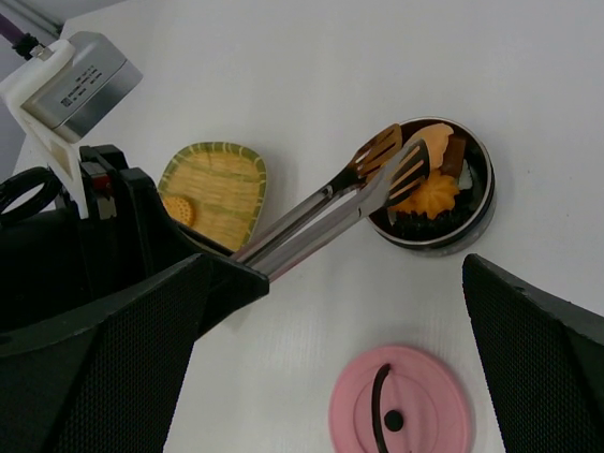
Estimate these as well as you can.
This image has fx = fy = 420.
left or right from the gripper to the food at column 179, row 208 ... left
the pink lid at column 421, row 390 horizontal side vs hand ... right
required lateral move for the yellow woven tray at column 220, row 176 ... left
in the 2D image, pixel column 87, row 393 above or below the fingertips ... below
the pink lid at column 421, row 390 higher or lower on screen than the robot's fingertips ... lower
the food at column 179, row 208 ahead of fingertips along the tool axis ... 25 cm
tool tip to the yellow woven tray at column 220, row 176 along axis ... 28 cm
